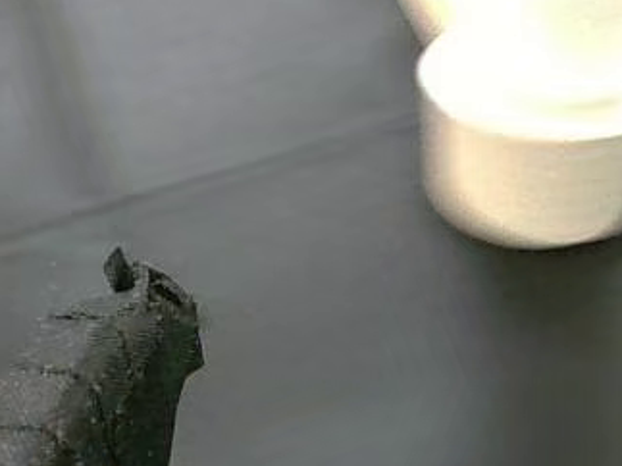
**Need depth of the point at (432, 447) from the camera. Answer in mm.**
168 mm

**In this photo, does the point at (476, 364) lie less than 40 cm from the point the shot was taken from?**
yes

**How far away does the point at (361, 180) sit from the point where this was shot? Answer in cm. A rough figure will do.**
23 cm

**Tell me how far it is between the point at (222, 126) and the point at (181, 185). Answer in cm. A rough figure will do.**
3 cm

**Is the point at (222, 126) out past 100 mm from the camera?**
yes

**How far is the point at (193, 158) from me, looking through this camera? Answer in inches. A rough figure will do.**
10 in

